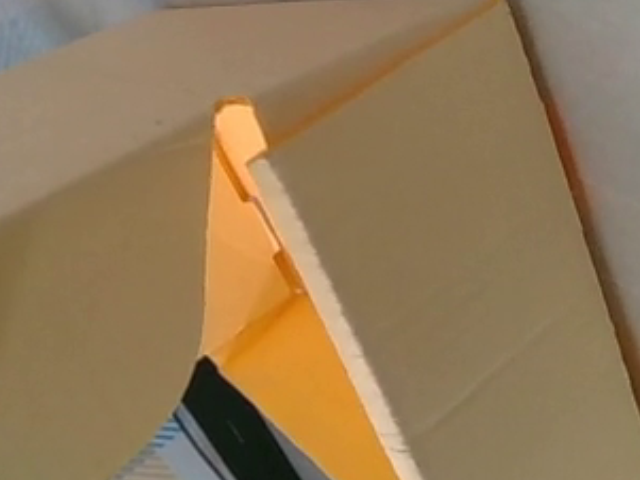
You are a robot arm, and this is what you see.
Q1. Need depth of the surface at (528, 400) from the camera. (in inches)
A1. roughly 5.0in

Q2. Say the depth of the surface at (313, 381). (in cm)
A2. roughly 22.6cm

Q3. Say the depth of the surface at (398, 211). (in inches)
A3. roughly 4.3in

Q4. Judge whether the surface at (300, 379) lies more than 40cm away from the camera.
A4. no

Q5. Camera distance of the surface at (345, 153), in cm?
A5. roughly 10.4cm

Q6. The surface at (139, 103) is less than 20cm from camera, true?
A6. yes

